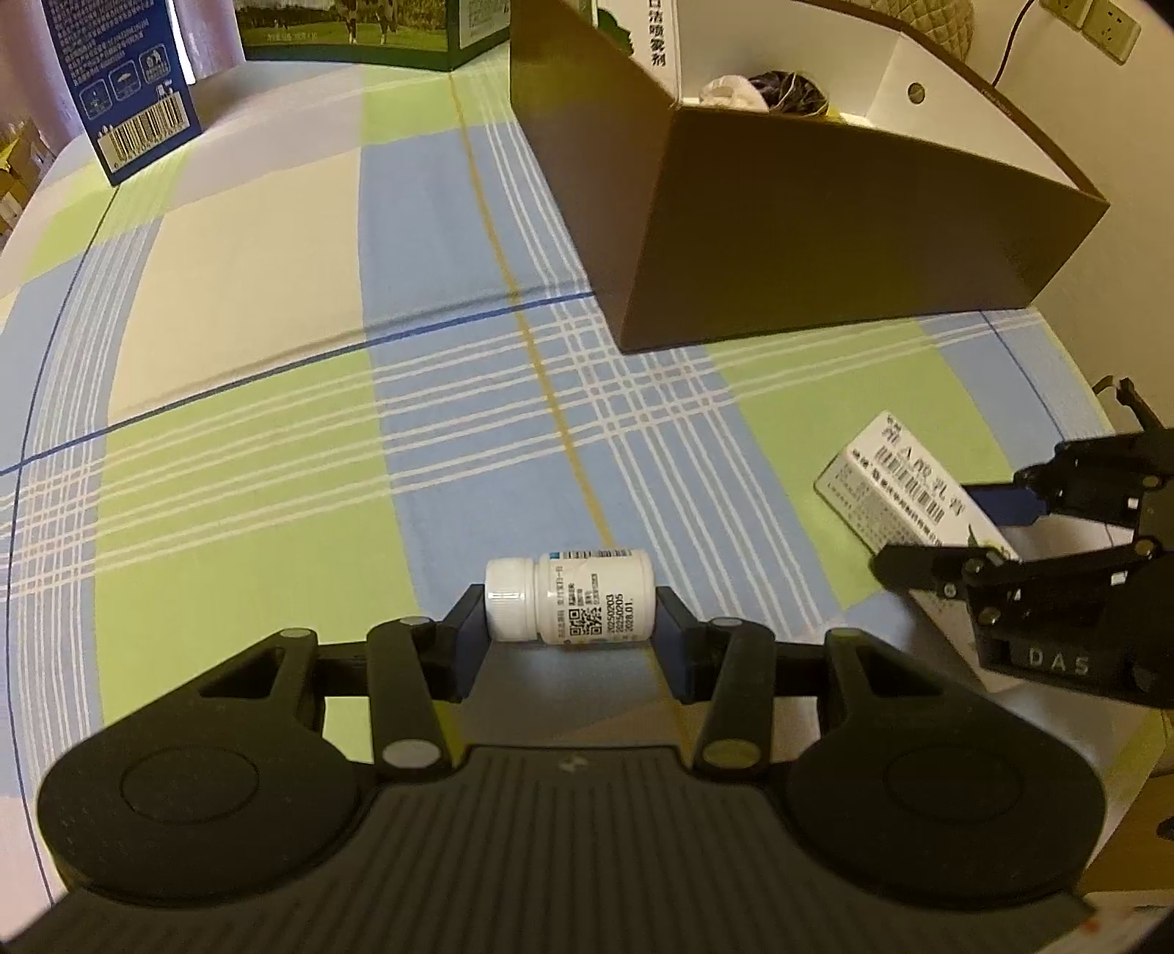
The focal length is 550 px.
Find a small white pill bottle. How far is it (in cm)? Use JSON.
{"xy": [569, 597], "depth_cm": 14.1}
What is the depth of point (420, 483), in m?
0.200
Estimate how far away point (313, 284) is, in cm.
24.2
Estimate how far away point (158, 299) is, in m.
0.232
